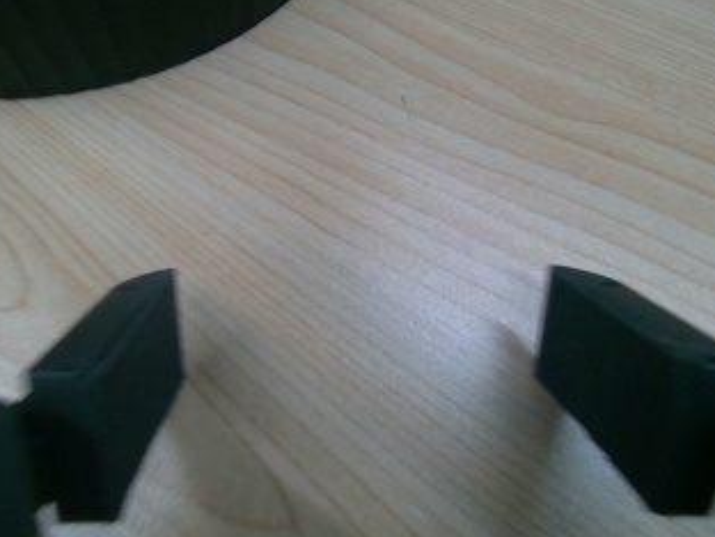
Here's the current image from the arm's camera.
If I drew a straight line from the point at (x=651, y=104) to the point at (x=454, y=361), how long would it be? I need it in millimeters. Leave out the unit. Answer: 97
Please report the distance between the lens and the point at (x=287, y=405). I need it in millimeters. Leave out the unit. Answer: 100
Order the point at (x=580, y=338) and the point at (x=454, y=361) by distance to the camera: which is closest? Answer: point at (x=580, y=338)
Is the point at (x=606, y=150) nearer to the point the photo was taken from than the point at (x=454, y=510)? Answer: no
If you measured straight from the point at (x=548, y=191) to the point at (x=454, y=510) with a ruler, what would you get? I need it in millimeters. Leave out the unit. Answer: 79
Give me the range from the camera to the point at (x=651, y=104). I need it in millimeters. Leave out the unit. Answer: 144
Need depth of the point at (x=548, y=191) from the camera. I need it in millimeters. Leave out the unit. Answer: 128
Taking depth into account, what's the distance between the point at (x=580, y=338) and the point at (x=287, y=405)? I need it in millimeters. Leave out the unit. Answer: 55
